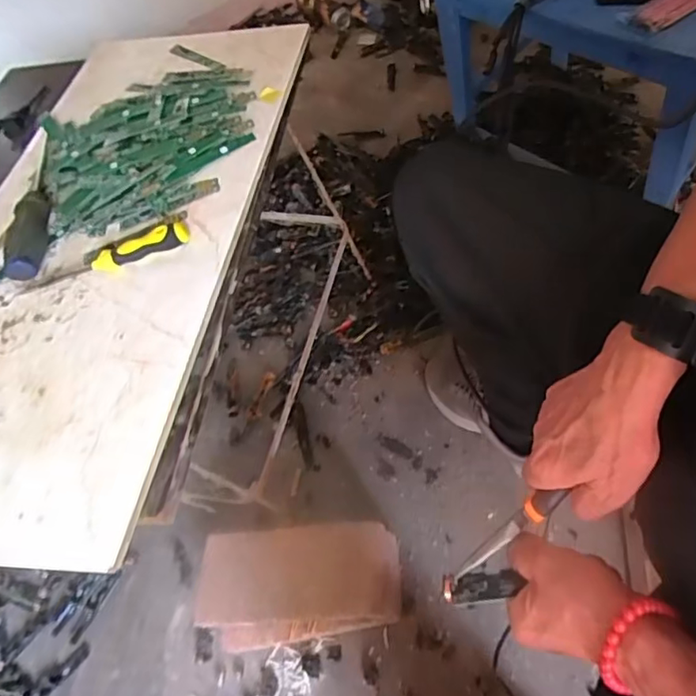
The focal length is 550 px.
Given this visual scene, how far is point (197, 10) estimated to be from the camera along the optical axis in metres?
1.242

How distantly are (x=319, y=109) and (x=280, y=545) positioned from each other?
867 millimetres

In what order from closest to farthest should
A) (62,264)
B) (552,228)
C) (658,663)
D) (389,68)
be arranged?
(658,663) < (552,228) < (62,264) < (389,68)

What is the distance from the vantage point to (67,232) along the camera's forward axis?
1.909 feet

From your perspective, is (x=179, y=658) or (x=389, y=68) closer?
(x=179, y=658)

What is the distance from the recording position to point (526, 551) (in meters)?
0.377

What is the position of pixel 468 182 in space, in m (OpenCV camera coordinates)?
(0.102, -0.140, 0.438)

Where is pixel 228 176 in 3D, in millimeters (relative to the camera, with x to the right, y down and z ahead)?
(-111, -173, 562)

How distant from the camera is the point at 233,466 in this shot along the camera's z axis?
3.066 ft

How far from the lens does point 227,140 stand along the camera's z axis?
582mm

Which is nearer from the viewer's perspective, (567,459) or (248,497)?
(567,459)

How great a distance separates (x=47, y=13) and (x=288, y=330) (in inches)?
32.96

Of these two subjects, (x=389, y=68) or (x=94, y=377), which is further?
(x=389, y=68)

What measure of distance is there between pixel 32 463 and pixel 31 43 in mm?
1097

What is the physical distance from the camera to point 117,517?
1.440 ft

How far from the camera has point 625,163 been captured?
2.806 ft

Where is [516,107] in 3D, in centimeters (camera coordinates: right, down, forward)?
(31.2, -44.8, 93.2)

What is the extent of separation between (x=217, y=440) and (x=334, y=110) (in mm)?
706

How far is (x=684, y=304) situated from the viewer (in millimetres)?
290

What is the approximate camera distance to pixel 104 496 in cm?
45.0

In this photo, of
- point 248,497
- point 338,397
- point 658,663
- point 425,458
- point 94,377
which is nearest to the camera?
point 658,663

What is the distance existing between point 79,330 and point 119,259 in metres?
0.068

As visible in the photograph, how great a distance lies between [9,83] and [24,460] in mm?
550
